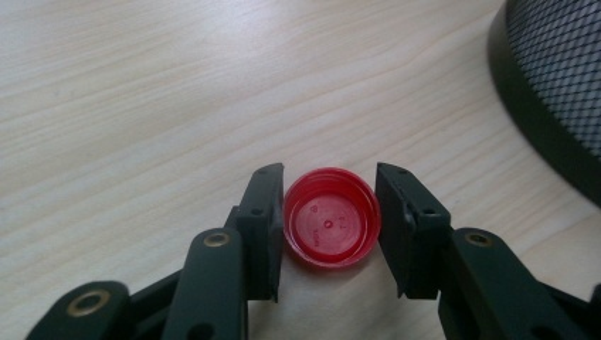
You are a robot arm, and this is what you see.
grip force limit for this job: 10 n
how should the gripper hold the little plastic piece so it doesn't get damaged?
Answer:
gently, without squeezing hard
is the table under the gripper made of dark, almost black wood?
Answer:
no, the surface is a light, pale wood grain.
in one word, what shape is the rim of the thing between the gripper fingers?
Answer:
round
Report the depth value at the surface at x=40, y=186.
Answer:
113 mm or so.
depth of the cap located at x=329, y=217
Answer:
Roughly 95 mm.
At what distance from the camera does the surface at x=339, y=163 appear?
Answer:
Close to 127 mm.
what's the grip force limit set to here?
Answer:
the grip force limit is 10 n.
